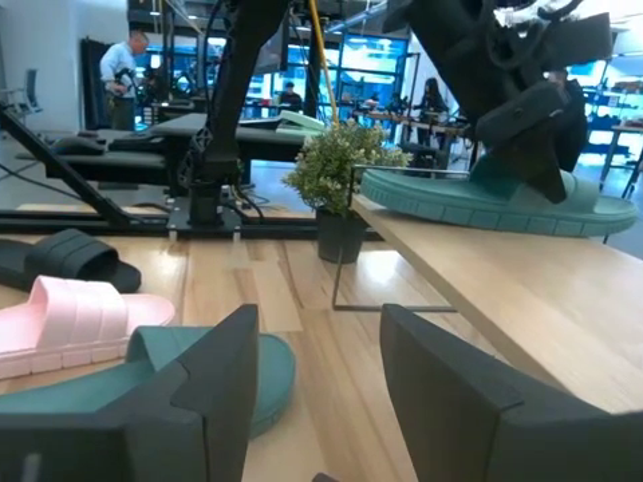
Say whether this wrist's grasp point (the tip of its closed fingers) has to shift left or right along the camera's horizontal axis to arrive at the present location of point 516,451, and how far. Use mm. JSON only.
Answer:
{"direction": "right", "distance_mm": 24}

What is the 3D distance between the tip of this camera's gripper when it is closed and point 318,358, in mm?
341

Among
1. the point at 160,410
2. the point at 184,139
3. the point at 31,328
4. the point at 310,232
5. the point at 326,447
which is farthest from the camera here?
the point at 184,139

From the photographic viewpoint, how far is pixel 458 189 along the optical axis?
423 millimetres

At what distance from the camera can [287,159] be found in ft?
3.416

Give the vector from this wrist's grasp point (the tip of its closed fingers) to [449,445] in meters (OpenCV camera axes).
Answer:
(0.020, 0.015, -0.036)

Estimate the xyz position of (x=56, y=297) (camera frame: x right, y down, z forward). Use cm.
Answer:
(-23.2, 5.0, 36.1)

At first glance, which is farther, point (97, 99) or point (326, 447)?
point (97, 99)

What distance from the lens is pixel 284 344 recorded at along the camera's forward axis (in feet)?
1.349

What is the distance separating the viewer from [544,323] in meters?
0.250

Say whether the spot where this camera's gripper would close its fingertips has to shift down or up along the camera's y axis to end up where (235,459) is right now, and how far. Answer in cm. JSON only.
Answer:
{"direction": "down", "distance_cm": 1.9}

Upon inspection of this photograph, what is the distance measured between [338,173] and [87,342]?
0.380 m

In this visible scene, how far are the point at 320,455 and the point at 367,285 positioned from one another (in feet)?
1.060

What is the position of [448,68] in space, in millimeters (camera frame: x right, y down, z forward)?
(103, -142, 367)

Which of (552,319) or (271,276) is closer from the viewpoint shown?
(552,319)

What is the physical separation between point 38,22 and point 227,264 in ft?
16.374

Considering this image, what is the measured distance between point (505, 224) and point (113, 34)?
16.063ft

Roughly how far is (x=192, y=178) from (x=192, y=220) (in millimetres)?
74

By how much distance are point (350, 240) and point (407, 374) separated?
58.3cm

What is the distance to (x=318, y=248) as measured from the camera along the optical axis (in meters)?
0.707

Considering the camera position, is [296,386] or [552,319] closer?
[552,319]

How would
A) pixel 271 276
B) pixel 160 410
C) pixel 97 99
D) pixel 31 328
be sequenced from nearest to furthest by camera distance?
1. pixel 160 410
2. pixel 31 328
3. pixel 271 276
4. pixel 97 99

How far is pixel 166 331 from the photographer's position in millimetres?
336

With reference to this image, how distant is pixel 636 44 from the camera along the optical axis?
167.31 inches

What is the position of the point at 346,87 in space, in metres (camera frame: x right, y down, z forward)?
(0.245, -1.585, 4.531)

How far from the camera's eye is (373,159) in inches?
24.65

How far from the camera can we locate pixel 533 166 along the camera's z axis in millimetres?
370
